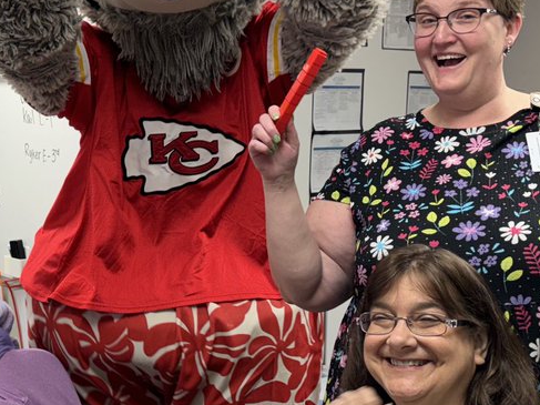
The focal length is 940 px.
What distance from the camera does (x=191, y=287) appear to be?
1.66m

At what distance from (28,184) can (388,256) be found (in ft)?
8.00

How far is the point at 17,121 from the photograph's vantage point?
11.3 ft

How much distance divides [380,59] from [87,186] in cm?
219

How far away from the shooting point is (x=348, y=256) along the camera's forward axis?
4.99 feet

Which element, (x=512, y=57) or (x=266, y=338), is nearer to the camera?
(x=266, y=338)

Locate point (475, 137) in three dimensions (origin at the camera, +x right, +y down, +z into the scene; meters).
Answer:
(0.30, -0.10, 1.45)

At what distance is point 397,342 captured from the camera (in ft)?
3.81

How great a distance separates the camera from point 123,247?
1.70 meters

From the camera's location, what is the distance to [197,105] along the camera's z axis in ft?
5.70

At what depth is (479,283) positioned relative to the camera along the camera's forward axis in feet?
3.93

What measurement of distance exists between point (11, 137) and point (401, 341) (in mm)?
2611

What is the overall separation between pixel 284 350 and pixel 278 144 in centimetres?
47

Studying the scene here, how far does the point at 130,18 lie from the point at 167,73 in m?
0.13

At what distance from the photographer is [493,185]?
1.40 m

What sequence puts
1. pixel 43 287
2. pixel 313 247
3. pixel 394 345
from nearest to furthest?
1. pixel 394 345
2. pixel 313 247
3. pixel 43 287

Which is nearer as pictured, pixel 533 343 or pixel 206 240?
pixel 533 343

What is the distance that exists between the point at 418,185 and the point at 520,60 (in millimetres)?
2839

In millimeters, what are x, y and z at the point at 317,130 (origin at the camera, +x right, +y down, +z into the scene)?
(170, -264, 3485)

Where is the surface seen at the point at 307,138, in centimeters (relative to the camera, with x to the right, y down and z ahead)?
(13, -23, 344)

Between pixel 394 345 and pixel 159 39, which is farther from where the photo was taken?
pixel 159 39

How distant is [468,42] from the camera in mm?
1434

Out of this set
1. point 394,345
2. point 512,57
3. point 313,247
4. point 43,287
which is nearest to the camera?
point 394,345
